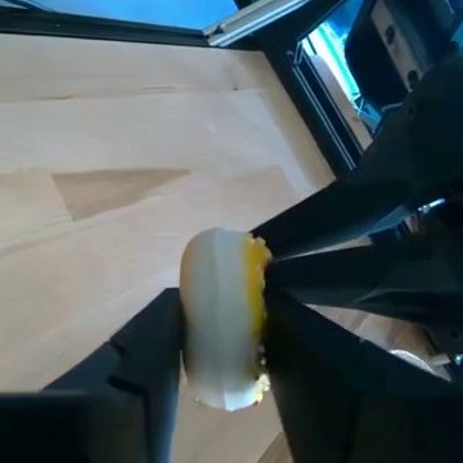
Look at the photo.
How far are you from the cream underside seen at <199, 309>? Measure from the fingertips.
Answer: Distance is 1.6 cm.
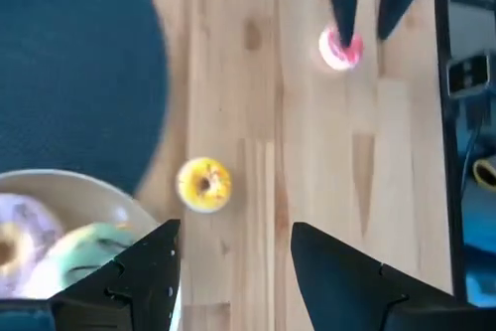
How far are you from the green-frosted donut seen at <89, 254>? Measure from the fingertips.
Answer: Distance is 15.1 cm.
